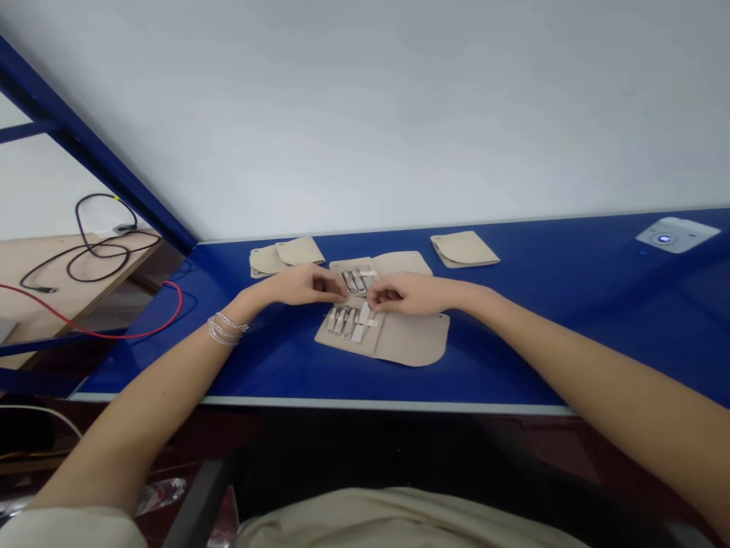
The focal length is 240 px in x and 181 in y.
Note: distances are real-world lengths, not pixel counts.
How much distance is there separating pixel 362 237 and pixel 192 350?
368 mm

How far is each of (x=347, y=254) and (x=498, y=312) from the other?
0.258 metres

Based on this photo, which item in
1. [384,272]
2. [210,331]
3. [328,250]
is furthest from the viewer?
[328,250]

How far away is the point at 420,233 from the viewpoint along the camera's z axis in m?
0.470

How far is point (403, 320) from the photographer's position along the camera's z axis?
32.6 cm

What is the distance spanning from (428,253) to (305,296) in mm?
241

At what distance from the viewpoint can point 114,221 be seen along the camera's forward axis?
0.450 meters

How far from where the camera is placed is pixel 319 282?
14.63 inches

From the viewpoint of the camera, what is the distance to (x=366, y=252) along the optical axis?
437 millimetres

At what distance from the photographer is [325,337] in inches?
12.20

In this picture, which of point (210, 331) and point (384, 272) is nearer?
point (210, 331)

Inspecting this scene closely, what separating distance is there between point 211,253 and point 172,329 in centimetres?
30.6

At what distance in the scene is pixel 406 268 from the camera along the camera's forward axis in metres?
0.408

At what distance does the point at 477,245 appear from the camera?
1.409 ft

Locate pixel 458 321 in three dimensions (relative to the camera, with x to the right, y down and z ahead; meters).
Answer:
(0.118, 0.081, 0.331)

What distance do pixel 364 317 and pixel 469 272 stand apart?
0.197 metres

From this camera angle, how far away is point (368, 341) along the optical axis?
0.304m

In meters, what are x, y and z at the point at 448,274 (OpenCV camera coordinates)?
(0.131, 0.001, 0.407)

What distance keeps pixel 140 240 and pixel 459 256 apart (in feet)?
2.069

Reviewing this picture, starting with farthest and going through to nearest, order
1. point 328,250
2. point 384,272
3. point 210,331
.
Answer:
point 328,250 > point 384,272 > point 210,331

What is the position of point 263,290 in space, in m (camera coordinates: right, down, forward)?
(-0.128, 0.028, 0.287)

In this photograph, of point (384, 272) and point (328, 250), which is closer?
point (384, 272)
